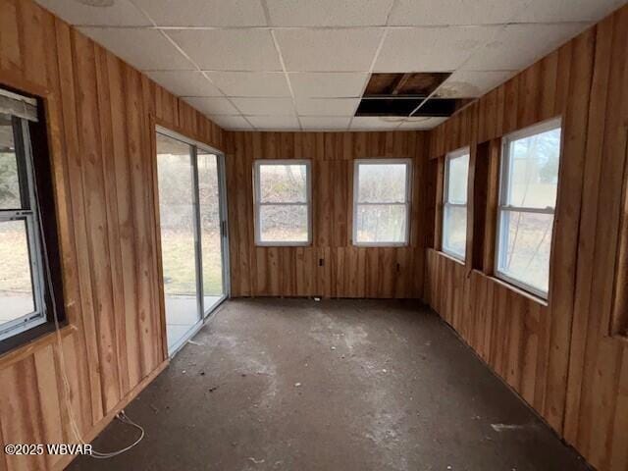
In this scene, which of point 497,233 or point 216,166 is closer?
point 497,233

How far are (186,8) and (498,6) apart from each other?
1610 millimetres

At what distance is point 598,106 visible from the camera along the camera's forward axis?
1732 millimetres

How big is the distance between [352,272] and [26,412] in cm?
382

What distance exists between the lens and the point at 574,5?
62.6 inches

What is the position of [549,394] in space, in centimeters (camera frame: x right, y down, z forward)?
(157, 106, 211)

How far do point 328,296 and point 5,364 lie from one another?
3.80m

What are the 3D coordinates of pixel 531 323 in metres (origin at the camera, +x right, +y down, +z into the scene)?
(1.57, 0.64, 2.29)

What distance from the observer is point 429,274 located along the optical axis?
448 centimetres

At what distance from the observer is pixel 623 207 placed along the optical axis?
1.59 metres

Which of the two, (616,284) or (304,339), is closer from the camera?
(616,284)

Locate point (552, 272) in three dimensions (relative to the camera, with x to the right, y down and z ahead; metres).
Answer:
(1.57, 0.24, 2.07)

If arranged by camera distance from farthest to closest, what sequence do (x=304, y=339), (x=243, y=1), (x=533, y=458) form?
(x=304, y=339)
(x=533, y=458)
(x=243, y=1)

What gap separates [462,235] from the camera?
3613 millimetres

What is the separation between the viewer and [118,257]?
7.44 feet

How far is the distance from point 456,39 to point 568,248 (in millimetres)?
1466

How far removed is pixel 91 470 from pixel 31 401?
1.77 feet

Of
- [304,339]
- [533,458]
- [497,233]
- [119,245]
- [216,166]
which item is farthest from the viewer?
[216,166]

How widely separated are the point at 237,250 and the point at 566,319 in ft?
13.0

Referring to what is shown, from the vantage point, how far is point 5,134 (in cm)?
157

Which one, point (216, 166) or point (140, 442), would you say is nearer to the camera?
point (140, 442)

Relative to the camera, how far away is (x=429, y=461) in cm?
184

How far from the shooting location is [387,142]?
4.55 m
